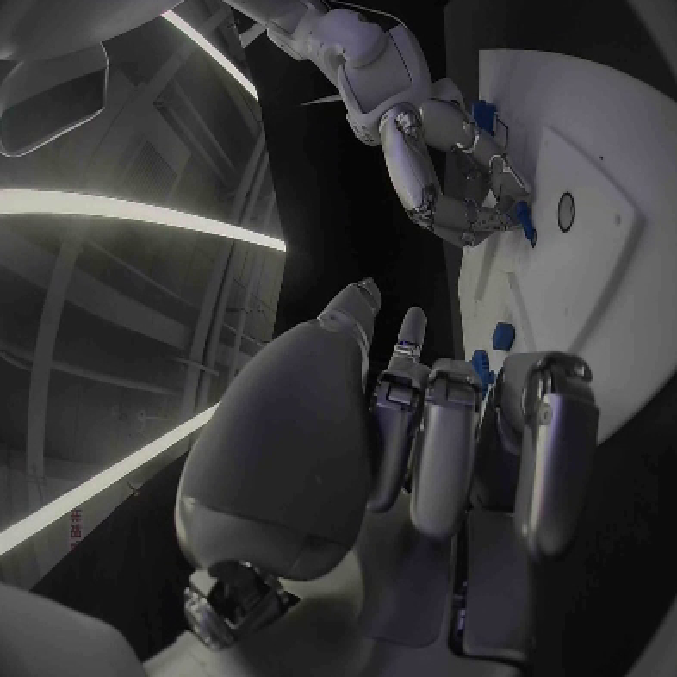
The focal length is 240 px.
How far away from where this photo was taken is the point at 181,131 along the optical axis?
1927mm

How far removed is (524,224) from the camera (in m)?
0.151

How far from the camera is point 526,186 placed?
5.75 inches

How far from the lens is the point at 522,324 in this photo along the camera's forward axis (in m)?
0.169

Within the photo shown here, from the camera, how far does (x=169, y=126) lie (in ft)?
5.831

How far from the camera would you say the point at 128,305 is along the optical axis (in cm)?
180.8
